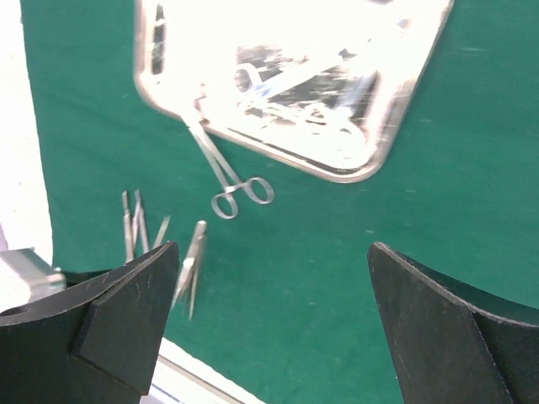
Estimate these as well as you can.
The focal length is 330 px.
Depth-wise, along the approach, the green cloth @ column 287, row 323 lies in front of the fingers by 5 centimeters.
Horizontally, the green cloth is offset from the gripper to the right.
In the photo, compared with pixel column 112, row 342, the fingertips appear higher.
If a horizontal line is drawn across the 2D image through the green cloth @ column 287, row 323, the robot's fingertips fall above it.
